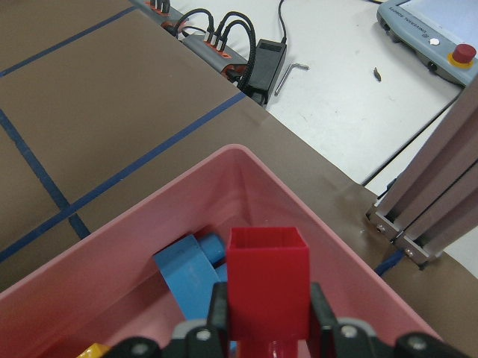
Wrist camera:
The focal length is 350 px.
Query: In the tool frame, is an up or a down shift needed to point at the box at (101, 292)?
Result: You'd move down.
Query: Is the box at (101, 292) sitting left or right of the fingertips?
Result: Left!
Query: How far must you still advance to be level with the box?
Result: Estimated 0.114 metres.
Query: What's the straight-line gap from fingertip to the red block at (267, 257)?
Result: Around 0.038 metres to the red block.
